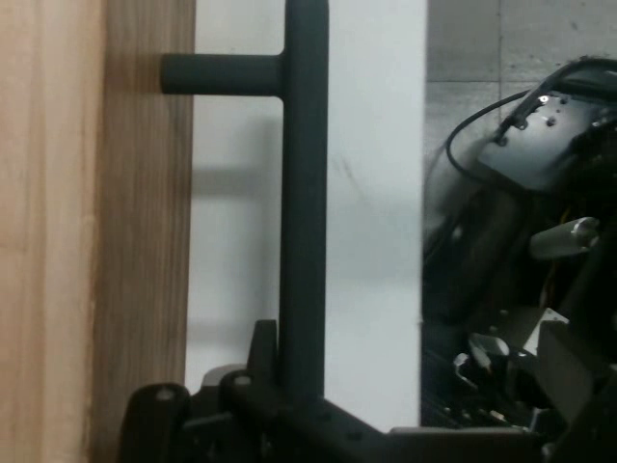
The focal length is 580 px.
Along the camera's viewing axis, pixel (602, 27) is 1.016 meters out.
In camera coordinates, pixel (385, 391) has a depth of 0.259 meters.
The real-world distance between pixel (337, 161) and pixel (602, 27) is approximately 0.952 meters.
The distance from the camera to pixel (337, 161) is 0.267 meters.
In the real scene, pixel (235, 319) and pixel (267, 110) are separated by 0.097 meters, point to point.
In camera coordinates, pixel (406, 358) has a depth of 0.260 meters.
The Euclidean distance from pixel (385, 391) to pixel (406, 358) measures 0.017 meters.
